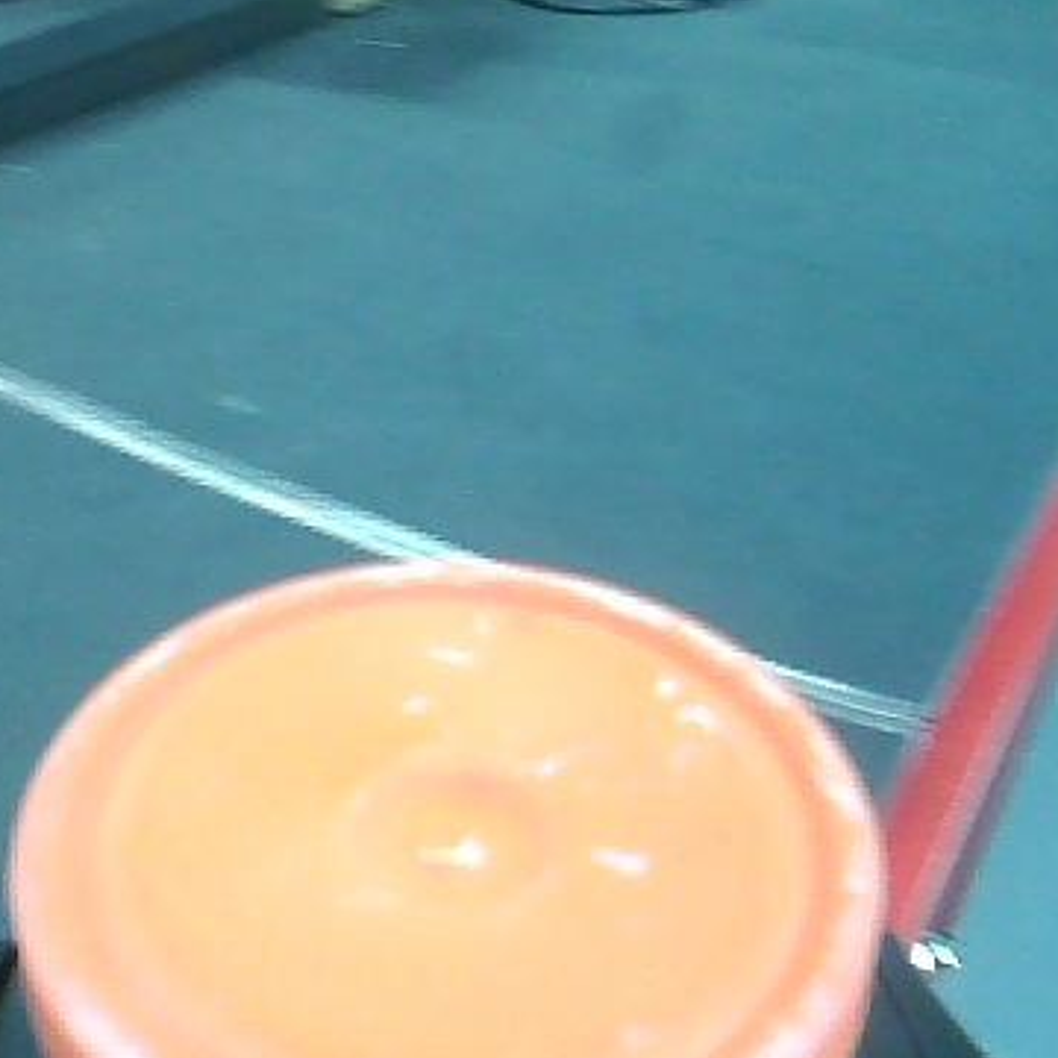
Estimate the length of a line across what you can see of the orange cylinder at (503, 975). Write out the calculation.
Actual size ≈ 4.7 cm
Endpoints: (24, 975), (871, 975)
Apparent size = 871 - 24 = 847 px
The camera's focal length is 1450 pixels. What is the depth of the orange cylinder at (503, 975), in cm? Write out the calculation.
Distance = focal length · actual size / apparent size = 1450 · 4.7 / 847 = 8.0 cm
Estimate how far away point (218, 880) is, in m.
0.086
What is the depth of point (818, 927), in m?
0.083
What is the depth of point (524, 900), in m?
0.086
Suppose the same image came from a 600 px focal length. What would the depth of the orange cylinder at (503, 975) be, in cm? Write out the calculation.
Distance = focal length · actual size / apparent size = 600 · 4.7 / 847 = 3.3 cm
